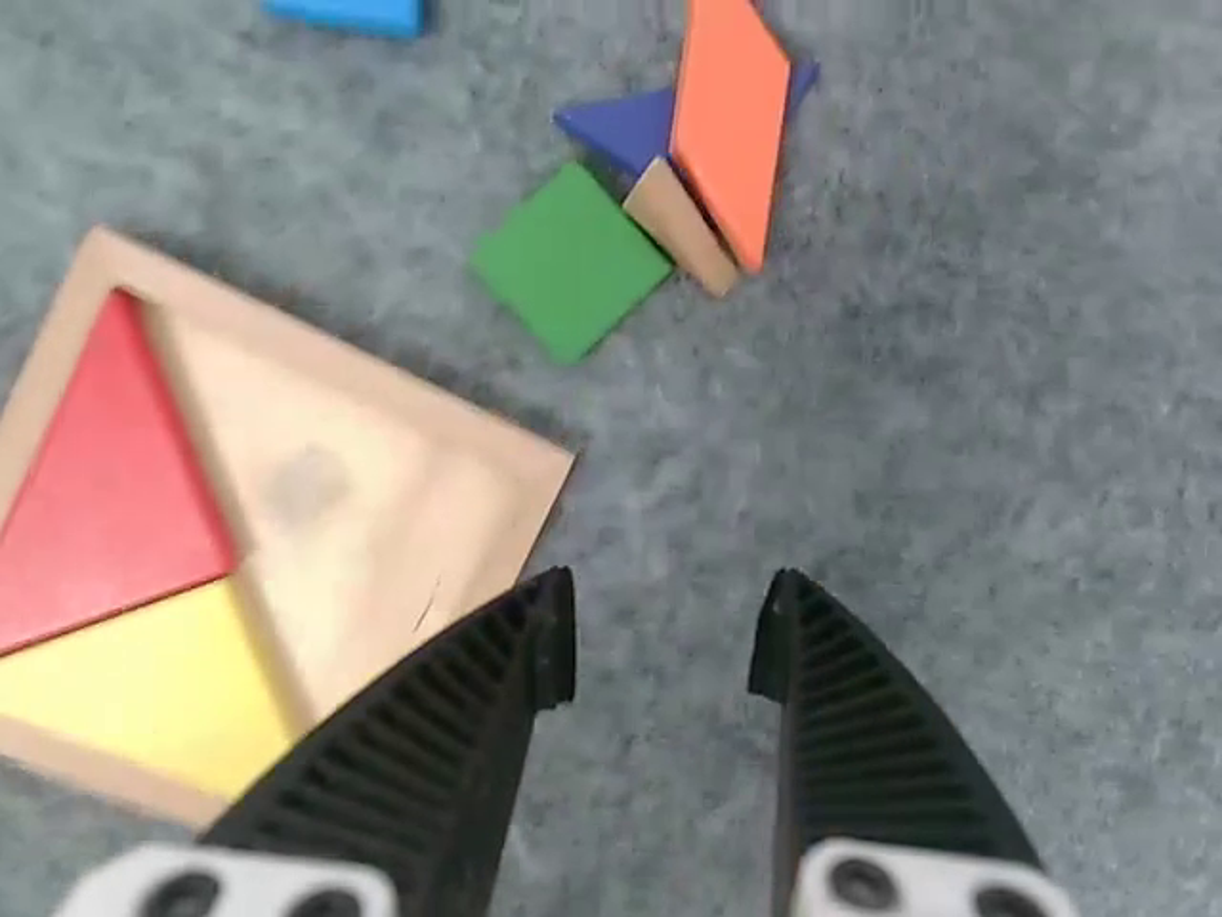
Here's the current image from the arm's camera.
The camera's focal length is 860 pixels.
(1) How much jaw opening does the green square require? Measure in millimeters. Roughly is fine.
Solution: 36mm
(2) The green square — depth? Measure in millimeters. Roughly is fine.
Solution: 208mm
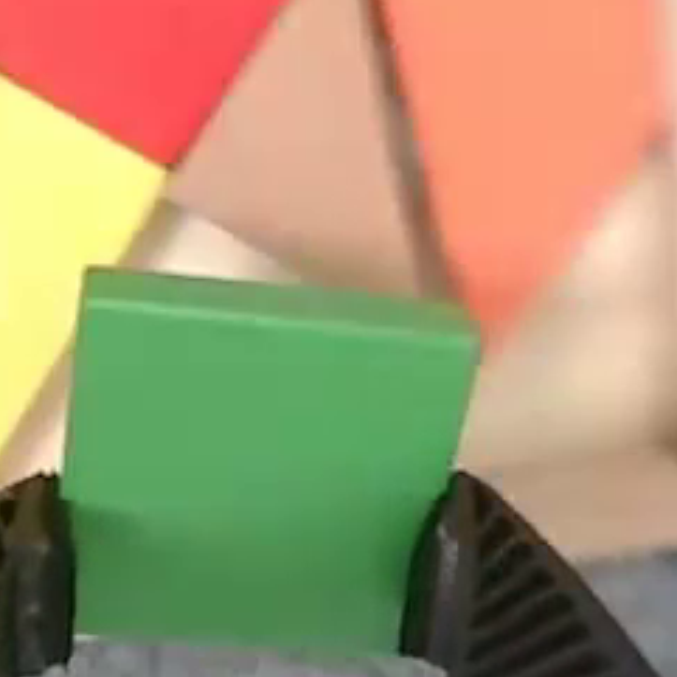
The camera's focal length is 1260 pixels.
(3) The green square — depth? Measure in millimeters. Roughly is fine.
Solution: 120mm
